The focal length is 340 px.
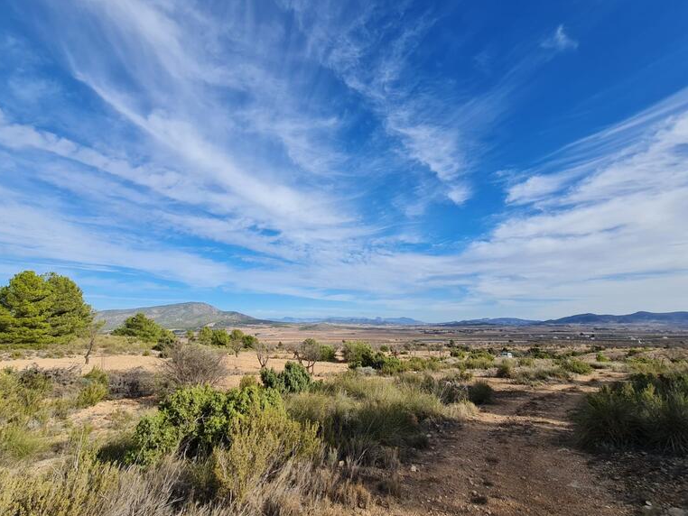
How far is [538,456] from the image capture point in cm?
643

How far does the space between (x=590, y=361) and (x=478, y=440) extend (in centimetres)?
2224

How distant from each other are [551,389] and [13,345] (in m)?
36.3

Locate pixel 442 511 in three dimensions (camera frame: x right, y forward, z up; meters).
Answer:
(1.28, 4.47, -3.29)

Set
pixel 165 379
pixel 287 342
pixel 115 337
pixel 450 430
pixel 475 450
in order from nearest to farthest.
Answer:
pixel 475 450 → pixel 450 430 → pixel 165 379 → pixel 115 337 → pixel 287 342

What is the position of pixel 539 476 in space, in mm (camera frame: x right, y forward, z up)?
(3114, 5515, -3504)

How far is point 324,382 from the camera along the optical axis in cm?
1280

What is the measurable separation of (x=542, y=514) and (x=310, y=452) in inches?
121

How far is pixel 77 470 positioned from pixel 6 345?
3270 cm

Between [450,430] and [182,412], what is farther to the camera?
[450,430]

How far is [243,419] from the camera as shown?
16.9ft

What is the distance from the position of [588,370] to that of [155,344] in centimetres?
3944

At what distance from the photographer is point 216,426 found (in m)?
5.60

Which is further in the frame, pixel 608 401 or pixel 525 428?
pixel 525 428

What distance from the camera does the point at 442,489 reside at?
16.8 feet

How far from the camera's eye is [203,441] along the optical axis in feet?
18.2

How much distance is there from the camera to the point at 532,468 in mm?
5888

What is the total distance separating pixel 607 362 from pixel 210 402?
2674 cm

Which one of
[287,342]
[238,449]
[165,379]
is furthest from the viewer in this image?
[287,342]

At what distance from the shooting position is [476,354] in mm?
31613

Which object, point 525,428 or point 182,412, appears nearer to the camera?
point 182,412

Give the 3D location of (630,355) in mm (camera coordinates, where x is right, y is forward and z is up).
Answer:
(22907, 27618, -7895)

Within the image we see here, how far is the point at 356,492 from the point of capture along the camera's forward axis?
4.50m
